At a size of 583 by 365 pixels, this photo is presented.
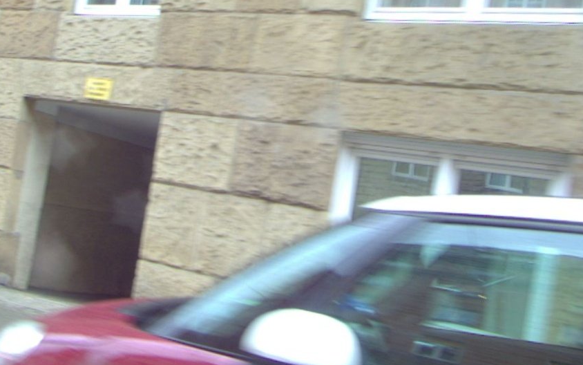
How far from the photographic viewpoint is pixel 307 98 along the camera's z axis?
684 cm

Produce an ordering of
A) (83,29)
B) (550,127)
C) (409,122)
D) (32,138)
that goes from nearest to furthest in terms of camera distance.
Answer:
(550,127)
(409,122)
(83,29)
(32,138)

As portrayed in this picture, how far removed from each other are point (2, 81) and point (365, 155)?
16.1ft

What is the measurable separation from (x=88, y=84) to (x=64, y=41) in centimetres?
69

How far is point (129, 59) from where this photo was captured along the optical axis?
25.4 feet

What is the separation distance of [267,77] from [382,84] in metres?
1.19

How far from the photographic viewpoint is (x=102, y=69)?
25.9 ft

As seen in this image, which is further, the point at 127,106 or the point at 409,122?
the point at 127,106

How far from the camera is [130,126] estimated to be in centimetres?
991

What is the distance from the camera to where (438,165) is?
6.54 meters

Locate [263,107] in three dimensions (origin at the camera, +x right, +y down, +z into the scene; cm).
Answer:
(-30, -74, 702)

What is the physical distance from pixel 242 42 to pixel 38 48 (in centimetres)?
294

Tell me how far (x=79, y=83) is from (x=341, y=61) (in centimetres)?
327

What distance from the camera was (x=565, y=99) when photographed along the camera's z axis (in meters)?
5.98

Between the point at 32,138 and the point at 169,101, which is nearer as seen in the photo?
the point at 169,101

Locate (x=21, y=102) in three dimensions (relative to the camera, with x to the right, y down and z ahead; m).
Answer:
(-3.46, -0.99, 8.39)

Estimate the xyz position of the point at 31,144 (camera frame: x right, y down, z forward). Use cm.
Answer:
(-342, -48, 860)

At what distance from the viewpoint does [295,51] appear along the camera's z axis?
694 cm

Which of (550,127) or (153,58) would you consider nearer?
(550,127)

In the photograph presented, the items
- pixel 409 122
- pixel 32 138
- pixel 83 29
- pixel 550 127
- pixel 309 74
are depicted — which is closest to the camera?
pixel 550 127

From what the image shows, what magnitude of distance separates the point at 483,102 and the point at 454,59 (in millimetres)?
463

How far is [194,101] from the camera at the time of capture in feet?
24.1

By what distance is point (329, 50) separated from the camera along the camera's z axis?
6.82 m
